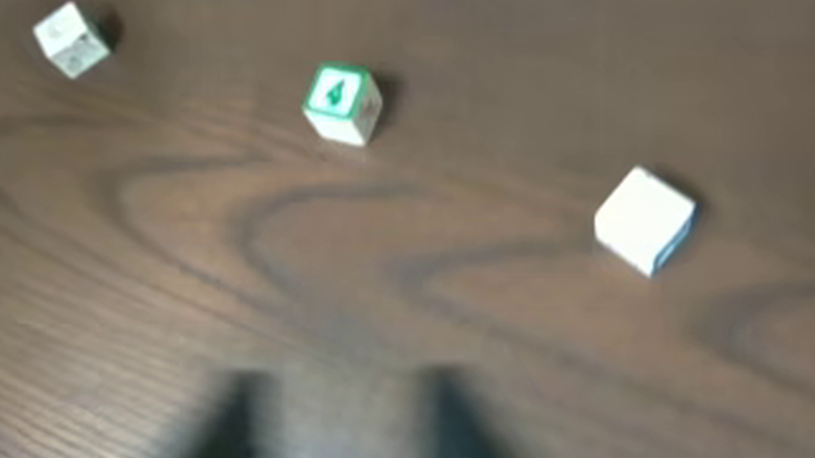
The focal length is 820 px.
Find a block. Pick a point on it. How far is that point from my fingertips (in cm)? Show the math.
Where the fingertips would meet: at (332, 429), depth: about 9.5 cm
Block: at (641, 218), depth: about 35.5 cm
Forward = object depth - fingertip depth = 35.5 - 9.5 = 26.0 cm
Right of the fingertips: about 13.3 cm
Down from the fingertips: about 0.5 cm
Straight-line distance = sqrt(forward^2 + right^2 + down^2) = sqrt(26.0^2 + 13.3^2 + 0.5^2) = 29.2 cm
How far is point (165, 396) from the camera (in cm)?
41.4
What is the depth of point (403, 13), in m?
0.476
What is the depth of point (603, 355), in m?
0.362
